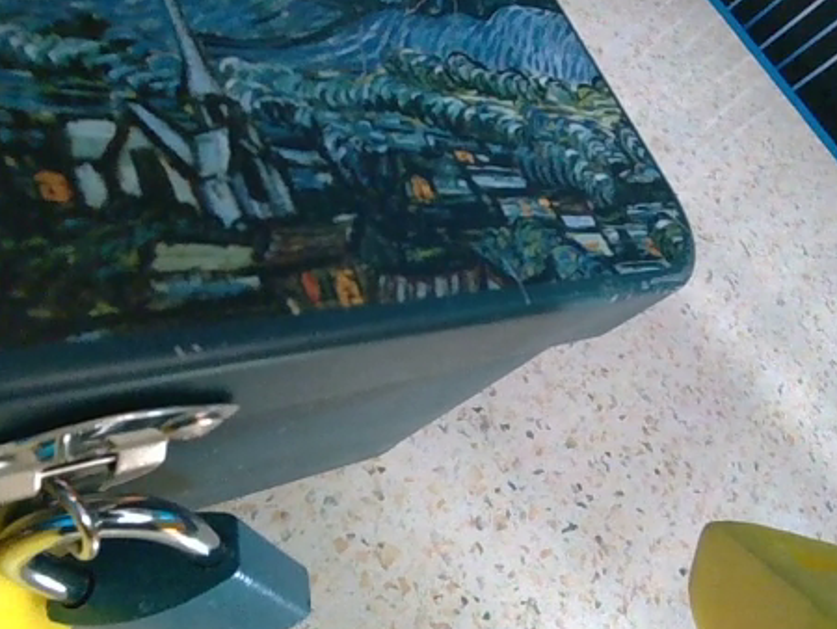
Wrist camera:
The side offset from the fingertips to the padlock at (175, 588) works out to 0.022 meters to the left.
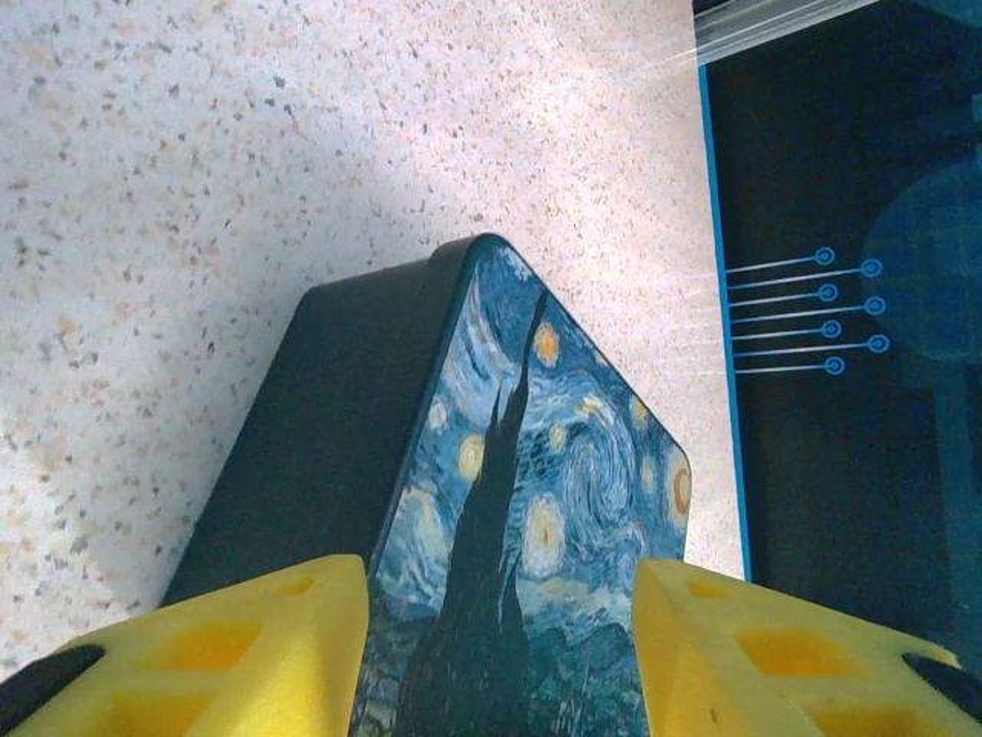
The side offset from the fingertips to the painted tin at (553, 508) works out to 0.016 meters to the right.
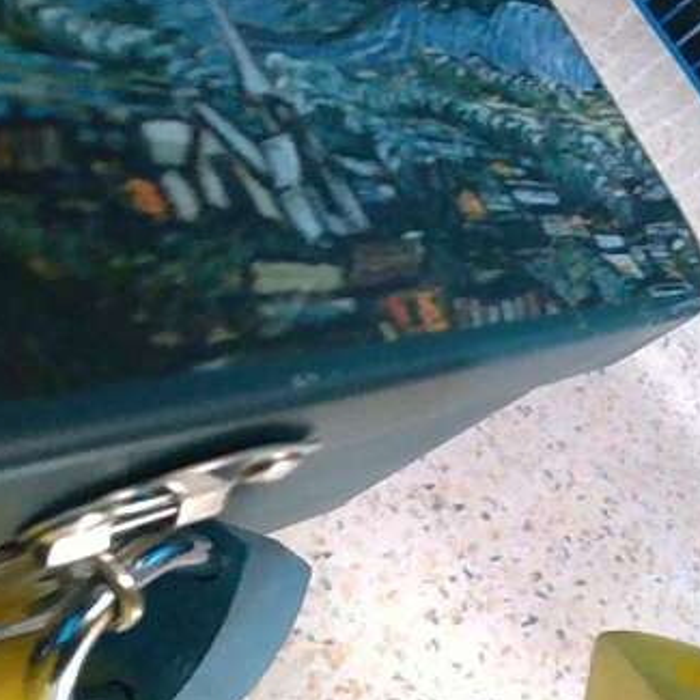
The side offset from the fingertips to the hasp at (151, 509) works out to 0.014 meters to the left.
